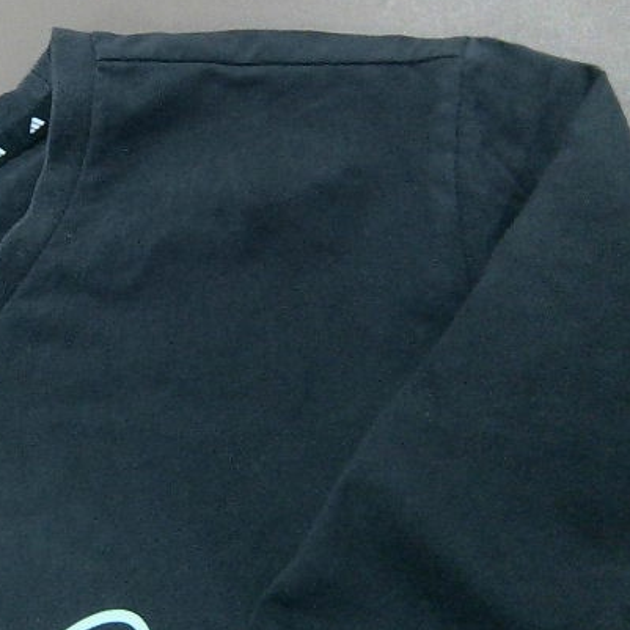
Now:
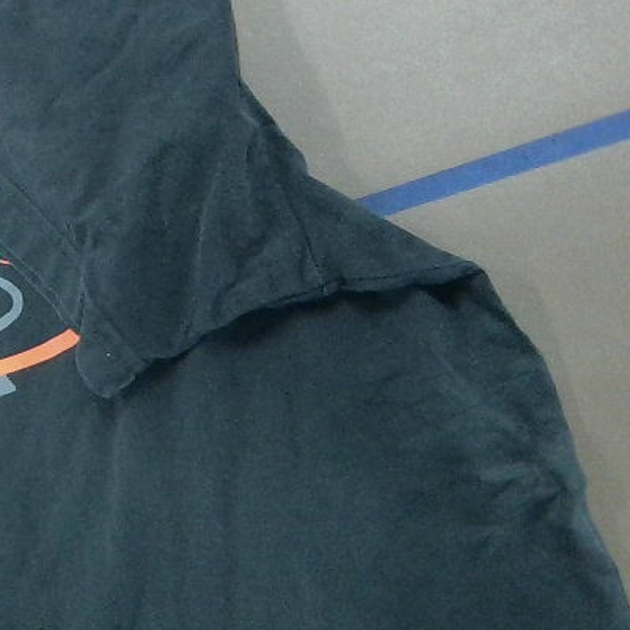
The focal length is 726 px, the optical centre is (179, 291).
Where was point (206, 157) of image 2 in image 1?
out of view
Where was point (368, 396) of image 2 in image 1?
out of view
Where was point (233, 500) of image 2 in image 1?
out of view
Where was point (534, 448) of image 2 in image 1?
out of view
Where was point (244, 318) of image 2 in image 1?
out of view
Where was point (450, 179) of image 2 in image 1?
out of view
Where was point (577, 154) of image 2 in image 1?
out of view
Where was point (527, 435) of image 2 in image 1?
out of view
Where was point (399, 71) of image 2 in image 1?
out of view
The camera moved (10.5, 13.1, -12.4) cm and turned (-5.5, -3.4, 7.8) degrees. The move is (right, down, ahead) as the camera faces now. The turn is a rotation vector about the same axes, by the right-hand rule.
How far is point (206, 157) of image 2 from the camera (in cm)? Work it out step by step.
In image 1: out of view, so can't triangulate
Depth ≈ 28.9 cm
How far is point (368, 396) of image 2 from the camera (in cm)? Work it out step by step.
In image 1: out of view, so can't triangulate
Depth ≈ 27.2 cm
